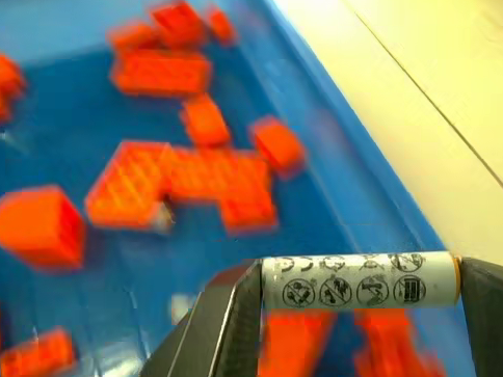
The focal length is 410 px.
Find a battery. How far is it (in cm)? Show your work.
Location: (360, 279)
Opposite edges: (263, 285), (458, 278)
Span in the image = sqrt((458 - 263)^2 + (285 - 278)^2) = 195 px
Real span ≈ 4.6 cm
Depth = focal length * real span / span in the image = 410 * 4.6 / 195 = 9.7 cm
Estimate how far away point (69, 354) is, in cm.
19.9
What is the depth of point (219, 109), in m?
0.28
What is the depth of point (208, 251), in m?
0.23
